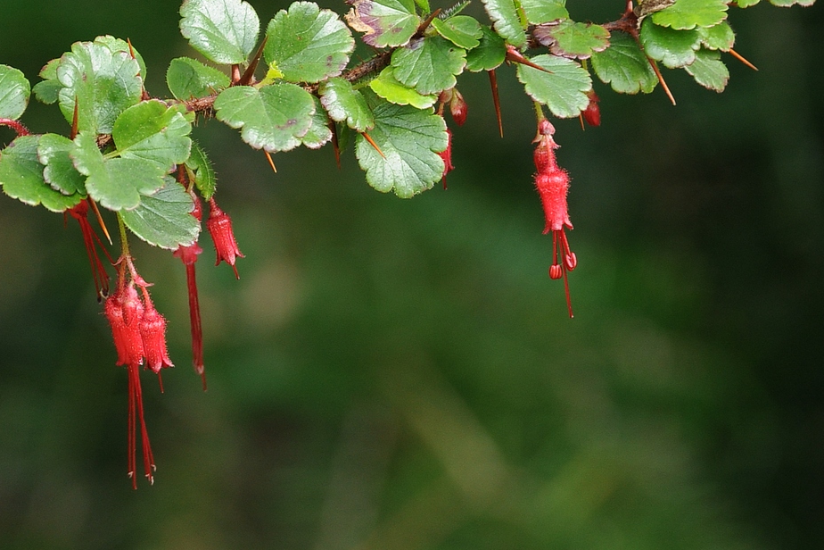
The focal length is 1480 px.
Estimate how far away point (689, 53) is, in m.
0.224
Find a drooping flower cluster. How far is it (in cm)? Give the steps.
Pixel: (554, 204)
Edge pixels: (541, 120), (571, 315)
Apparent span = sqrt((571 - 541)^2 + (315 - 120)^2) = 197 px
Actual span: about 3.2 cm
Distance = focal length * actual span / apparent span = 1480 * 3.2 / 197 = 24.0 cm
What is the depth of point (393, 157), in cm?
22.8
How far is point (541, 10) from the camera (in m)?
0.224
